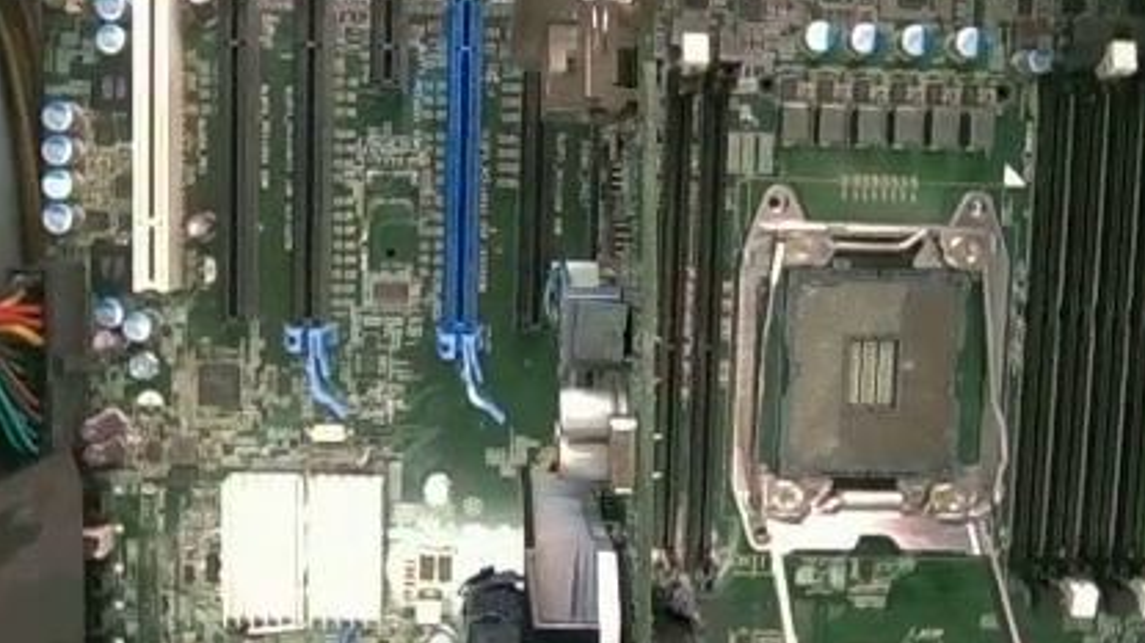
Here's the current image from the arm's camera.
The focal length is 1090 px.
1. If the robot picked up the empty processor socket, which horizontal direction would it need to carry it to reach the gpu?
left
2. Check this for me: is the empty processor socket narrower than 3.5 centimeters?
No.
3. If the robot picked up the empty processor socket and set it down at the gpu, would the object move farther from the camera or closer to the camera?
closer
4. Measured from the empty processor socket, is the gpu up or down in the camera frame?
down
